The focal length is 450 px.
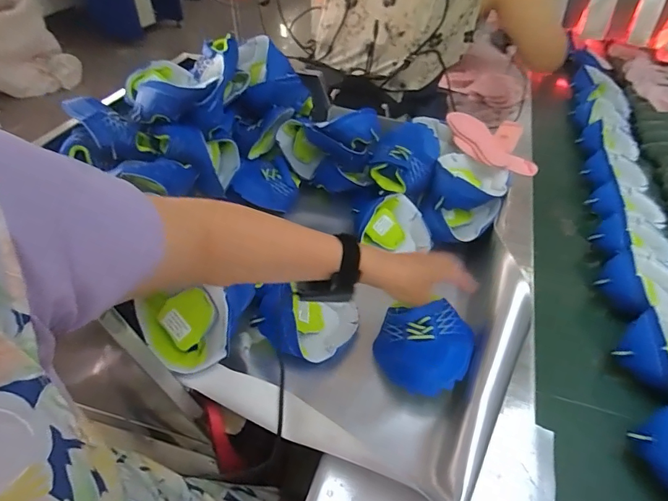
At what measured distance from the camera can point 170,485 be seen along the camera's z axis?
0.518 metres

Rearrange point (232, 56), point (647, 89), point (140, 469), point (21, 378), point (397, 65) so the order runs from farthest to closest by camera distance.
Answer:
point (647, 89) > point (397, 65) > point (232, 56) > point (140, 469) > point (21, 378)

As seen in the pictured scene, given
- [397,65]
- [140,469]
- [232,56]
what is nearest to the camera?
[140,469]

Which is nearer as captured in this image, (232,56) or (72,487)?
(72,487)

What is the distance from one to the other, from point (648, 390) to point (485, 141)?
494mm

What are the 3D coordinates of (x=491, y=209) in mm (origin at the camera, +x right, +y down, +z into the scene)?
(276, -71, 781)

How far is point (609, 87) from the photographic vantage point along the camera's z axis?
135.5cm

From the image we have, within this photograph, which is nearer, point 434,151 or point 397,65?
point 434,151

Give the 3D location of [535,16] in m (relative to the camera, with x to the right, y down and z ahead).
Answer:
(0.429, -0.498, 0.949)

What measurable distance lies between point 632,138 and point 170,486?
1299mm

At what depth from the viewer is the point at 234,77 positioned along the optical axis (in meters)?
0.872

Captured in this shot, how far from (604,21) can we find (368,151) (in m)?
1.490

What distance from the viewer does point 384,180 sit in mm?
826

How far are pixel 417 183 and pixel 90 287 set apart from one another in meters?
0.632

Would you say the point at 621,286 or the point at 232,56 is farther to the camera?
the point at 232,56

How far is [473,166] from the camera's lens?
82.2cm

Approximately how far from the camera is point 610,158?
1.025 metres

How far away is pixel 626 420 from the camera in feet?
1.945

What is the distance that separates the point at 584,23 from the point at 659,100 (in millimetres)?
648

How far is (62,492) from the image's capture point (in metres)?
0.239

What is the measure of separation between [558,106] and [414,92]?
697mm

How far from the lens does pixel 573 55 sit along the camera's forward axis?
1646 mm

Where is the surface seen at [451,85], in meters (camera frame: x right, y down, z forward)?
(0.371, -0.519, 1.403)
